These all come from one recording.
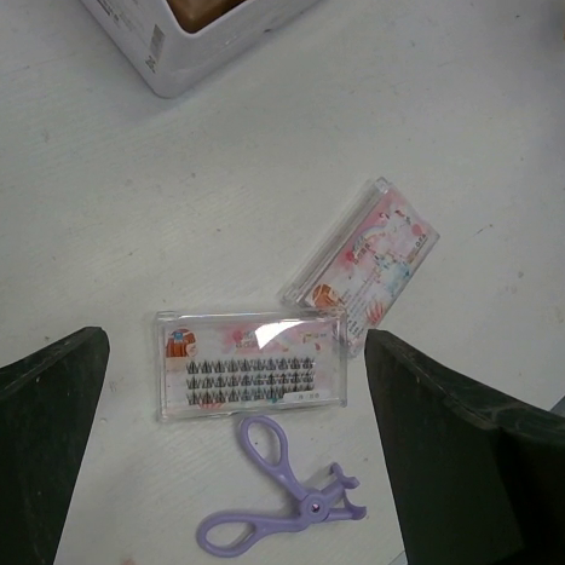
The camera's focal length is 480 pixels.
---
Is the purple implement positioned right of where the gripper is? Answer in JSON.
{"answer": true}
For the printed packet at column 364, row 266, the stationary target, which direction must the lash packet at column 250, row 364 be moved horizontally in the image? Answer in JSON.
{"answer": "right"}
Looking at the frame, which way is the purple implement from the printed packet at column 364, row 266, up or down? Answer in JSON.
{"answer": "down"}
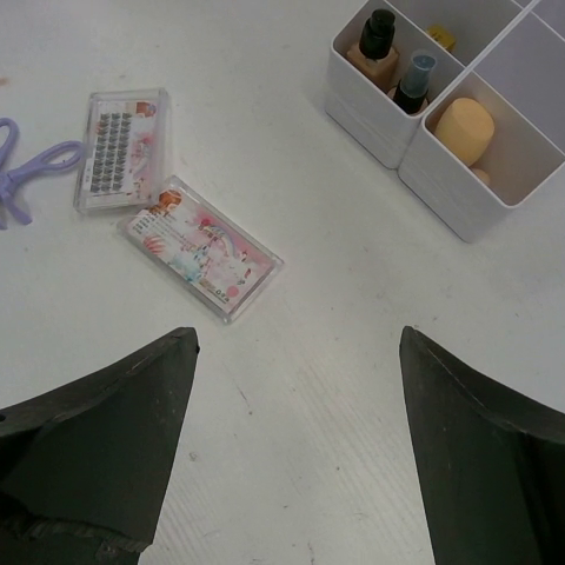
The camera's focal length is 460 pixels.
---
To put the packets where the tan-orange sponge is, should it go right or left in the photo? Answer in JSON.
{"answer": "right"}
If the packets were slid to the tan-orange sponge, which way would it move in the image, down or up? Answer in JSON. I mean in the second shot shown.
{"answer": "up"}
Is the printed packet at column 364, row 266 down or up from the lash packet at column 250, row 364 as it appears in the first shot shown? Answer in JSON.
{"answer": "up"}
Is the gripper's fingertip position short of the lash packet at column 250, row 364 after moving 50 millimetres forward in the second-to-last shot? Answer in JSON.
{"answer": true}
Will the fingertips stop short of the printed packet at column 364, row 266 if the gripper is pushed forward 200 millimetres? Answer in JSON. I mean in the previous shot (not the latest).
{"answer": false}
